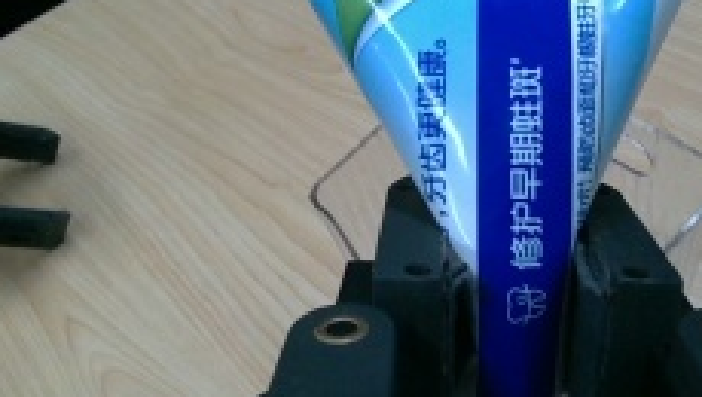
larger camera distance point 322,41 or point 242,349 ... Point 322,41
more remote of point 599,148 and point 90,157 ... Point 90,157
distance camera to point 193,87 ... 48.4 centimeters
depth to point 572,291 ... 8.5 centimeters
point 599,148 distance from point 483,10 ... 2.3 centimeters
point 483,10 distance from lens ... 8.1 centimeters
